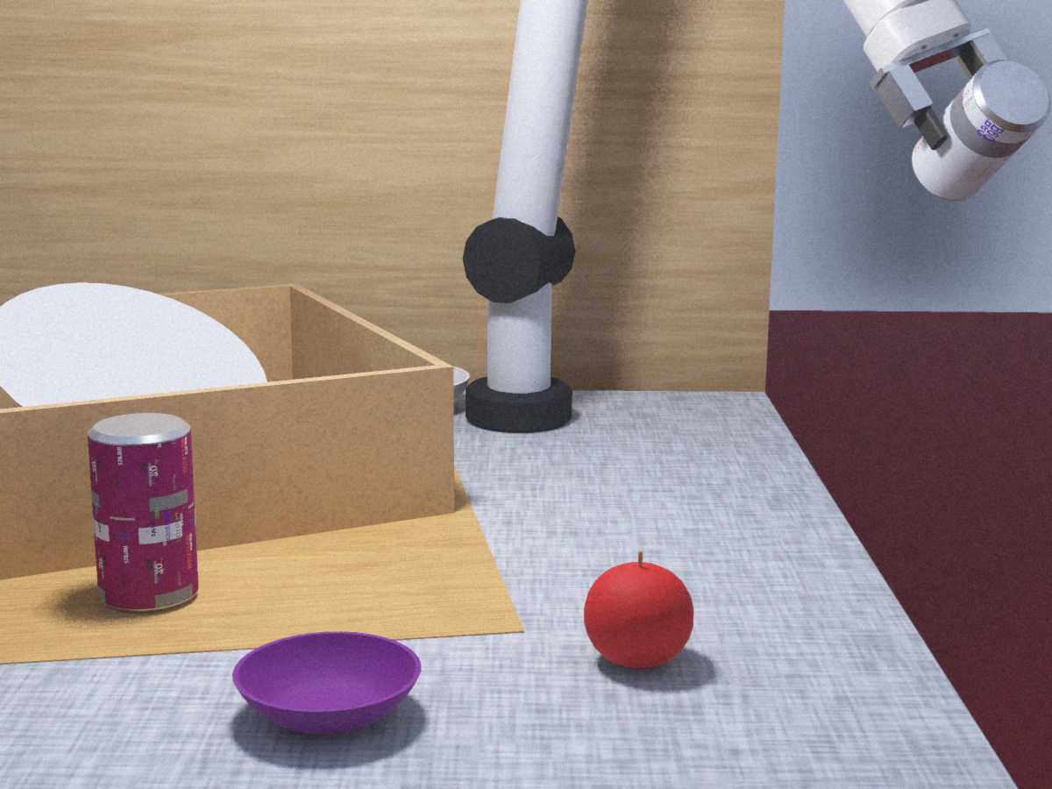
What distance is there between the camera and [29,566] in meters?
1.044

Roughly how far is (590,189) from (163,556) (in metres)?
0.763

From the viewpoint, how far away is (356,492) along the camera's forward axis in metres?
1.143

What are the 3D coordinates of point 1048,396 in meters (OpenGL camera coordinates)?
(1.555, -0.007, -4.420)

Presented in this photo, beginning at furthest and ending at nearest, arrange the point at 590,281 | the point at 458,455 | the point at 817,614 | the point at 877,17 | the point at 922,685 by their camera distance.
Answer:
the point at 590,281
the point at 458,455
the point at 877,17
the point at 817,614
the point at 922,685

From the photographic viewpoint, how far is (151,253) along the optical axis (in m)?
1.606

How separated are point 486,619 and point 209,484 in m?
0.248

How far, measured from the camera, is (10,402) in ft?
4.576

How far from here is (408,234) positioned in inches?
63.06

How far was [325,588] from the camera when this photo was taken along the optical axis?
40.44 inches

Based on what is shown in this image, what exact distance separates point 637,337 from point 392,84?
37.9cm

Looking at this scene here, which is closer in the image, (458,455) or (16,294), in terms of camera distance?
(458,455)

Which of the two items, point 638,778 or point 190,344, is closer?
point 638,778

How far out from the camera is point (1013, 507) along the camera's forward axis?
134.56 inches

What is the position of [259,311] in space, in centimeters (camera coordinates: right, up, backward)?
(-26.6, 8.3, -148.1)

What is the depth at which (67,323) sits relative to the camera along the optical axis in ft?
4.127

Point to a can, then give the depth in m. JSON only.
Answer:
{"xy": [143, 512], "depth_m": 0.960}

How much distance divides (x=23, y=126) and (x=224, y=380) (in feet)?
1.608
